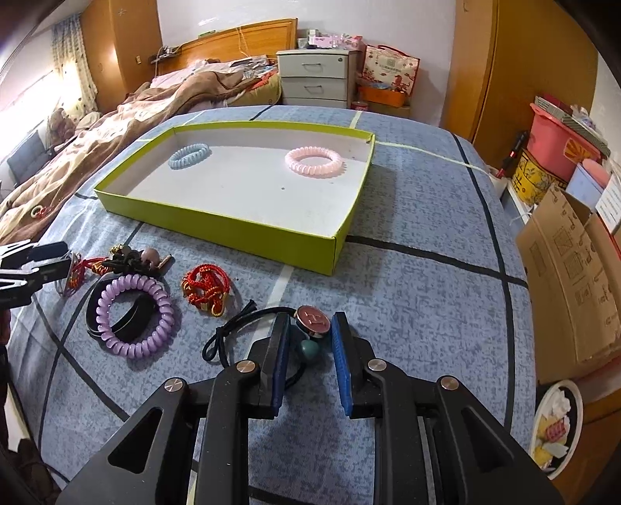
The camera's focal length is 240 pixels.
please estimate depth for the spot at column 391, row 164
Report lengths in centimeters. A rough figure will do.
Approximately 22 centimeters
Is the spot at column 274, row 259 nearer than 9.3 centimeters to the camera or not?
No
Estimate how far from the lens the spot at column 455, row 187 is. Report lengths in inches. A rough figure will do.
Approximately 8 inches
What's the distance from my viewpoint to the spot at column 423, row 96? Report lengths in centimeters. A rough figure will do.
Approximately 123 centimeters
